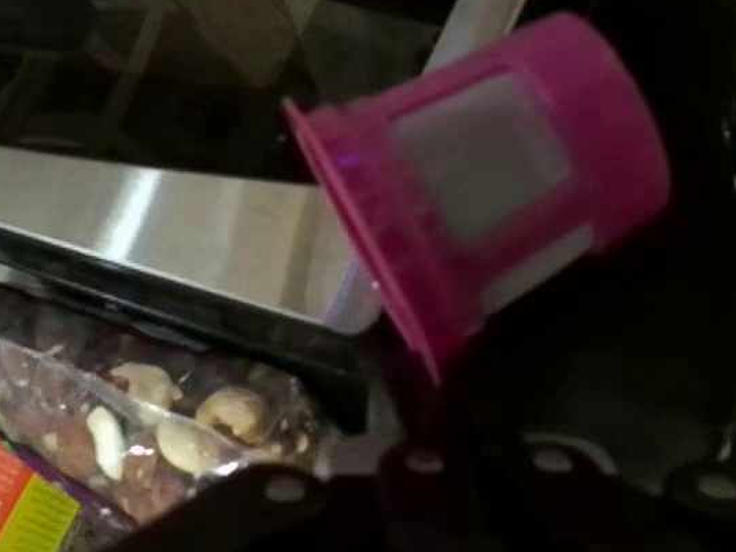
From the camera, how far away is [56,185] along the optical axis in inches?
10.69

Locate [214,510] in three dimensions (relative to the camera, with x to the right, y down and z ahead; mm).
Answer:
(-18, 27, 114)

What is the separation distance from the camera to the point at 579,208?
0.149 m

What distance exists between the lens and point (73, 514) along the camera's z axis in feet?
1.975

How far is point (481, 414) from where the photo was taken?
14.8 centimetres

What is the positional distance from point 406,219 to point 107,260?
128 mm

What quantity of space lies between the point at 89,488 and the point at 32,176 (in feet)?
0.294

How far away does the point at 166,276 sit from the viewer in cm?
24.0

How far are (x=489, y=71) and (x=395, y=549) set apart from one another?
3.08 inches

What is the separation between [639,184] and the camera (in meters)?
0.149

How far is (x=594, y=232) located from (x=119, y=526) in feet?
0.558

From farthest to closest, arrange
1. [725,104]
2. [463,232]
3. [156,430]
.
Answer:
[725,104], [156,430], [463,232]

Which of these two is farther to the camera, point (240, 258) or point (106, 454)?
point (106, 454)

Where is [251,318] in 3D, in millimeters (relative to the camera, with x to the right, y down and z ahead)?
(-27, 10, 232)

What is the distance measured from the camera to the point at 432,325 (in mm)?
149

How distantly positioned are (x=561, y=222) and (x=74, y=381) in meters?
0.163

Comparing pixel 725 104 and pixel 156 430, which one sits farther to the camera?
pixel 725 104

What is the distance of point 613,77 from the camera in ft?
0.481

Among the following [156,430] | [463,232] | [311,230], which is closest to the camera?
[463,232]

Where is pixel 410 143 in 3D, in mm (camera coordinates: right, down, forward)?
(6, -19, 149)

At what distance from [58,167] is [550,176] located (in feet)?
0.557

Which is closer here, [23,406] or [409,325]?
[409,325]

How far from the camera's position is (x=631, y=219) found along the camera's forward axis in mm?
152
